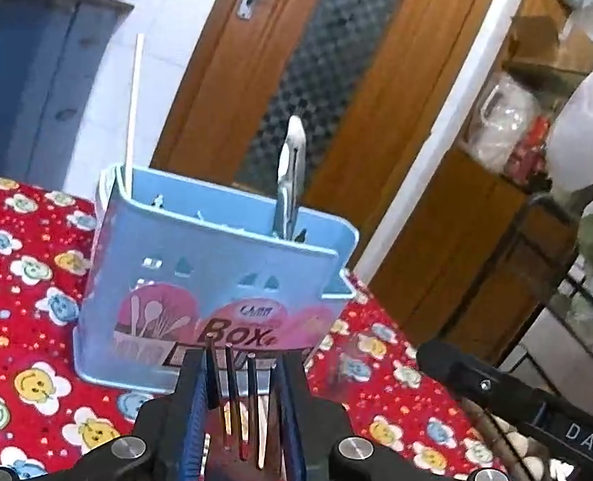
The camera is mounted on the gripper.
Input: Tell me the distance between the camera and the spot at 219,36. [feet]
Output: 4.4 feet.
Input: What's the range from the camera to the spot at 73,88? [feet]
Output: 3.9 feet.
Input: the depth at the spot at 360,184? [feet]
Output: 5.3 feet.
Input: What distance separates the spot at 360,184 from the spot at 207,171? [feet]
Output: 1.8 feet.
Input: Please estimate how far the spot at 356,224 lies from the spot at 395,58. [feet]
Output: 2.1 feet.
